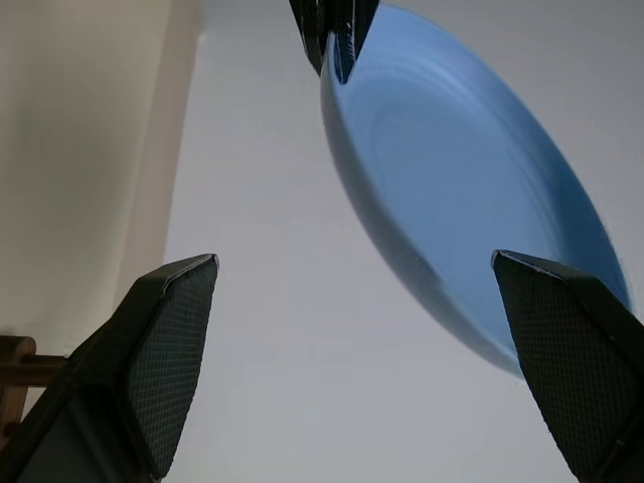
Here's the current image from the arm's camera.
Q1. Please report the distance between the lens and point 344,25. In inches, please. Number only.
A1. 5.8

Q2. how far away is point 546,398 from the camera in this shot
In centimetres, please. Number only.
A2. 7.7

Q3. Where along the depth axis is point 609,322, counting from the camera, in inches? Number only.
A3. 2.5

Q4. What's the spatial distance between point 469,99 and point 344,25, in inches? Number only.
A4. 4.1

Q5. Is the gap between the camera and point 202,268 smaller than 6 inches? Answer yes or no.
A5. Yes.

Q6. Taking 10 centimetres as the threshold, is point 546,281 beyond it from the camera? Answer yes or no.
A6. No.

